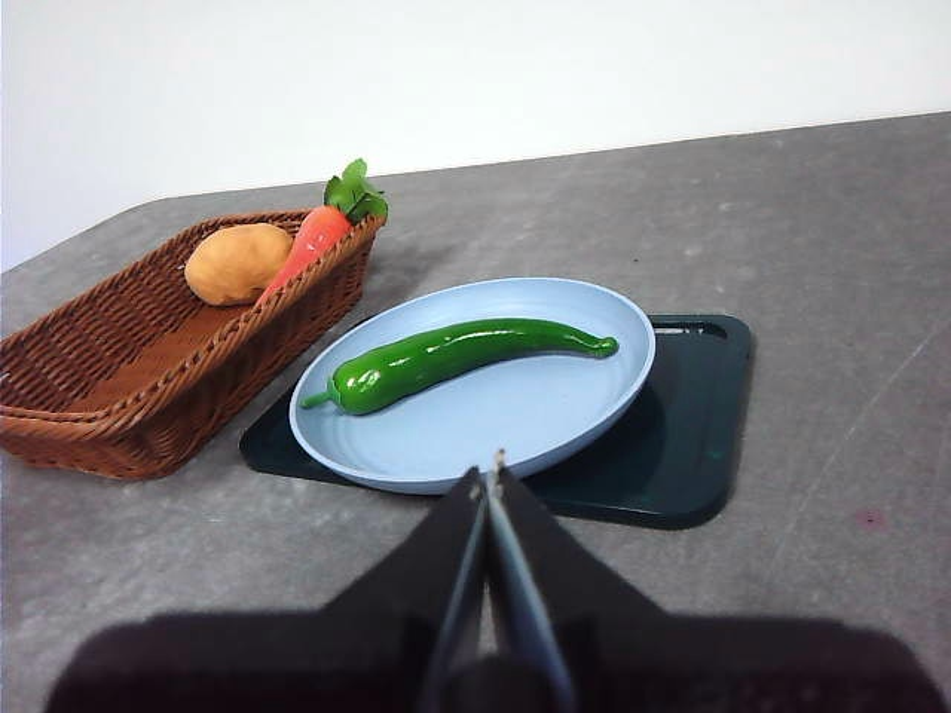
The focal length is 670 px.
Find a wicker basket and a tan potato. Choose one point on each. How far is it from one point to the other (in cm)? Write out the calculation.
Wicker basket: pixel (121, 382), depth ≈ 48.0 cm
Tan potato: pixel (235, 260), depth ≈ 50.9 cm
Gap across the image ≈ 11.5 cm
Depth gap = 50.9 − 48.0 = 2.9 cm
Total distance = √(gap across the image² + depth gap²) = √(11.5² + 2.9²) = 11.9 cm
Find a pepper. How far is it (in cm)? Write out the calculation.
Position in the image: (410, 364)
Edge pixels: (327, 388), (577, 329)
Size in the image = √((577 − 327)² + (388 − 329)²) = 257 px
Actual size ≈ 14.6 cm
Depth = focal length × actual size ÷ size in the image = 670 × 14.6 ÷ 257 = 38.1 cm
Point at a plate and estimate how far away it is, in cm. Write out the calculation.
Position in the image: (540, 407)
Edge pixels: (290, 421), (654, 348)
Size in the image = √((654 − 290)² + (421 − 348)²) = 371 px
Actual size ≈ 19.0 cm
Depth = focal length × actual size ÷ size in the image = 670 × 19.0 ÷ 371 = 34.3 cm
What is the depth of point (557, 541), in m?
0.10
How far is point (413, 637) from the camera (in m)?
0.06
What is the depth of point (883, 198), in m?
0.49
